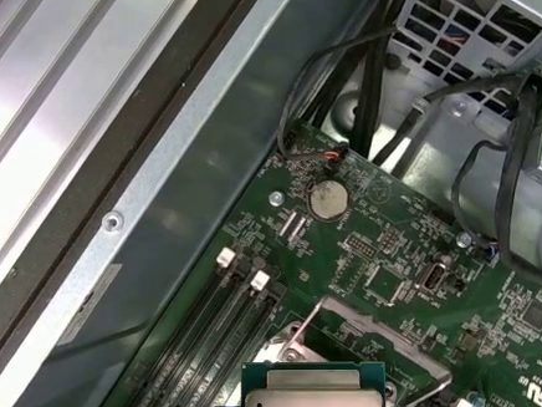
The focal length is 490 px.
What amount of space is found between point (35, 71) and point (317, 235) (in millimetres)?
198

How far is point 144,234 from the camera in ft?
0.524

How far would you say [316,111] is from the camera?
11.21 inches

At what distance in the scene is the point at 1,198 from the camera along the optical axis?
290 millimetres

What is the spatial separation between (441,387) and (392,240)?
7.7cm

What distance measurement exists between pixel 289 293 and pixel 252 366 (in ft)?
0.331

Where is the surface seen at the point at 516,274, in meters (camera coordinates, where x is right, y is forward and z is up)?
(0.128, 0.253, -0.037)

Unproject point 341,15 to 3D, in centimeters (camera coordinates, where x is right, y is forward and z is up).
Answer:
(3.4, 23.9, 9.0)

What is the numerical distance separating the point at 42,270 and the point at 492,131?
0.248m

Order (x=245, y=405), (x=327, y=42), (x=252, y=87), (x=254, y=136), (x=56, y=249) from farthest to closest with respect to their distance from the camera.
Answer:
(x=327, y=42), (x=254, y=136), (x=252, y=87), (x=245, y=405), (x=56, y=249)

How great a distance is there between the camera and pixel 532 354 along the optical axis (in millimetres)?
247

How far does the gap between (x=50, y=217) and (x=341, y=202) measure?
0.549 ft

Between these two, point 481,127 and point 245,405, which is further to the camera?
point 481,127

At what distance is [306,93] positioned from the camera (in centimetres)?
26.9

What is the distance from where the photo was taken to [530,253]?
266 millimetres

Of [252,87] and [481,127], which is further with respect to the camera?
[481,127]

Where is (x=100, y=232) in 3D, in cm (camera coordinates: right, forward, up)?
(-4.0, 11.4, -0.7)

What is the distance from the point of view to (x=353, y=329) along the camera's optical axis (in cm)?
25.3

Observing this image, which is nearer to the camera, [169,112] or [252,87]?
[169,112]

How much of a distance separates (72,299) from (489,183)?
23.4 centimetres

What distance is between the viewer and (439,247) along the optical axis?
0.842 feet

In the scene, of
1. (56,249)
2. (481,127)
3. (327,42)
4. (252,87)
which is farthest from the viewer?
(481,127)

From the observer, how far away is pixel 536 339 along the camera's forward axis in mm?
248
